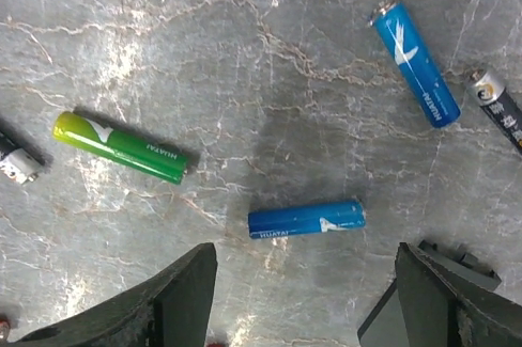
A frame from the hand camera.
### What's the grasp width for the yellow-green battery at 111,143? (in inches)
The estimated width of the yellow-green battery at 111,143 is 0.4 in.

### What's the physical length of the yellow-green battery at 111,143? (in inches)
The estimated length of the yellow-green battery at 111,143 is 1.7 in.

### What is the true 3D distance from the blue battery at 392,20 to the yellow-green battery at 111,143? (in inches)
Straight-line distance, the blue battery at 392,20 to the yellow-green battery at 111,143: 3.8 in.

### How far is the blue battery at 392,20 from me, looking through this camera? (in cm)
Relative to the camera, the blue battery at 392,20 sits at a depth of 12.3 cm.

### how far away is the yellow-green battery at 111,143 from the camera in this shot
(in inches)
Along the camera's viewing axis, the yellow-green battery at 111,143 is 5.4 in out.

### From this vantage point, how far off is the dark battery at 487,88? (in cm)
The dark battery at 487,88 is at a depth of 13.3 cm.

